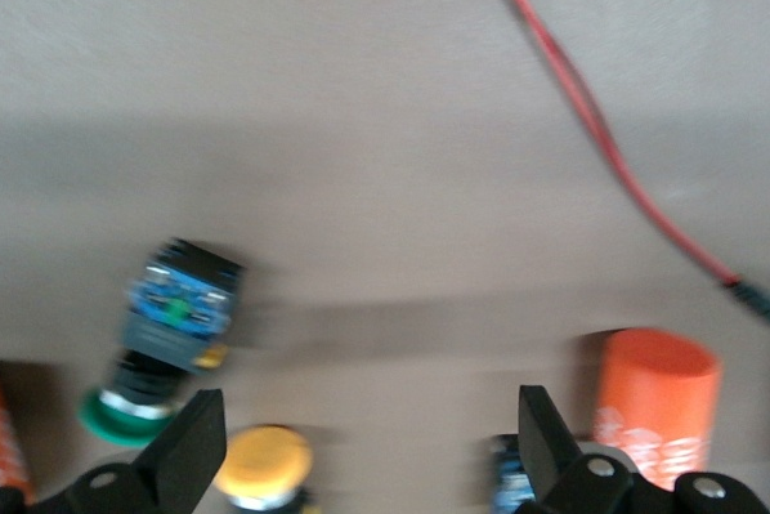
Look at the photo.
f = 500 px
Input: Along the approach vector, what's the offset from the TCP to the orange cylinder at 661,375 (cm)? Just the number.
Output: 4.9
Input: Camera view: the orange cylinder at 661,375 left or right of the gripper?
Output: right
